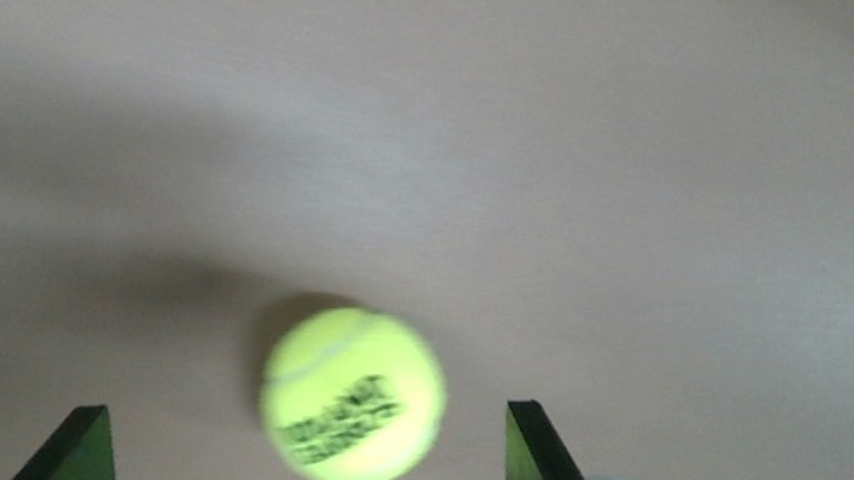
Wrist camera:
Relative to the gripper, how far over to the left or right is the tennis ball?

0.012 m to the right

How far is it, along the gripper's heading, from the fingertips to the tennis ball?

around 0.073 m

